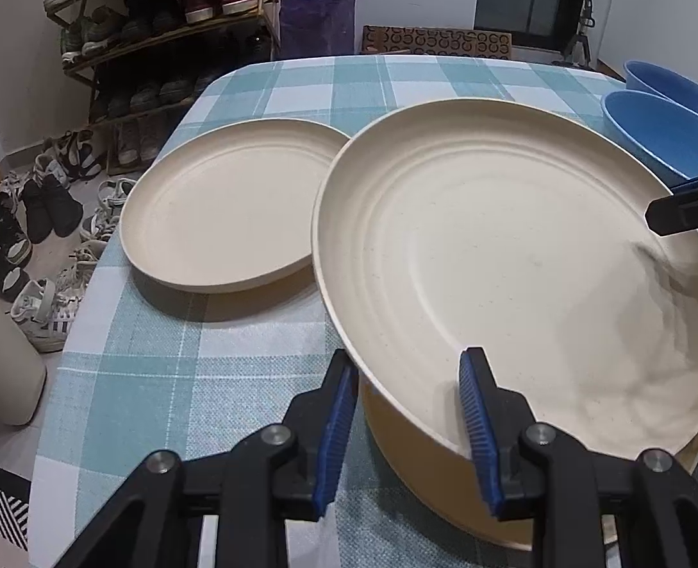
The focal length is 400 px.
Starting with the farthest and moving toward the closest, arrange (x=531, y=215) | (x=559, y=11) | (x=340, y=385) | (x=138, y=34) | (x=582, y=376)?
(x=559, y=11), (x=138, y=34), (x=531, y=215), (x=582, y=376), (x=340, y=385)

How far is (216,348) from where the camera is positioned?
22.1cm

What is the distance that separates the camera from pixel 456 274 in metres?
0.160

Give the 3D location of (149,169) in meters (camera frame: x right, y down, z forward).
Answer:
(-0.174, -0.092, 0.297)

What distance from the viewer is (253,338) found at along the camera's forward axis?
0.736ft

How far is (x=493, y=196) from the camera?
0.182 m

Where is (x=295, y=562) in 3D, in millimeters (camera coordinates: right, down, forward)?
(-29, 126, 146)

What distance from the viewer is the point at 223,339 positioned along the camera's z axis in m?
0.225

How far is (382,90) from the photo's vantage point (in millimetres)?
431

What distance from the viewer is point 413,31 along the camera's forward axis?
102.7 centimetres

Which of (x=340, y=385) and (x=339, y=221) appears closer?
(x=340, y=385)

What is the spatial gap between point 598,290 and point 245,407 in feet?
0.604

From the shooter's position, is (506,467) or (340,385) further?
(340,385)

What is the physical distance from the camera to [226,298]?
0.798 feet

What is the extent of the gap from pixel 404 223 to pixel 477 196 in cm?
4.3

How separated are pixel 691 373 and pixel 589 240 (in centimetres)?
8.4

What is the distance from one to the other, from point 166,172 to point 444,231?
25.7 cm

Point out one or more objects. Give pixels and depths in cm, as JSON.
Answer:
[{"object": "large cream plate", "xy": [516, 274], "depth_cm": 16.0}]
